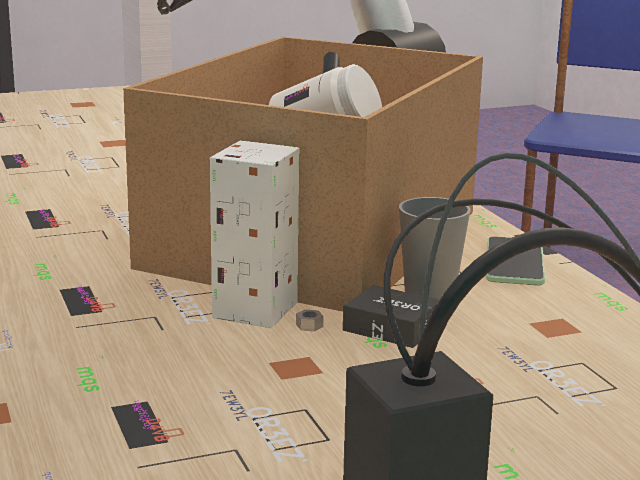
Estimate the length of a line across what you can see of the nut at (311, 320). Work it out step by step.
Actual span ≈ 2.8 cm
Endpoints: (296, 320), (322, 320)
Apparent span = 322 - 296 = 26 px
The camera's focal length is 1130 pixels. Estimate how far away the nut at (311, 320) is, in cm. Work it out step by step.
Distance from the camera = focal length · actual span / apparent span = 1130 · 2.8 / 26 = 121.7 cm
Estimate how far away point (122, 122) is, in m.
2.04
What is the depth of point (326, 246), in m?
1.24
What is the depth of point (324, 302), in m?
1.26
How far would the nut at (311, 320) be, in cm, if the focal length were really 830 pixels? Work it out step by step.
Distance from the camera = focal length · actual span / apparent span = 830 · 2.8 / 26 = 89.4 cm
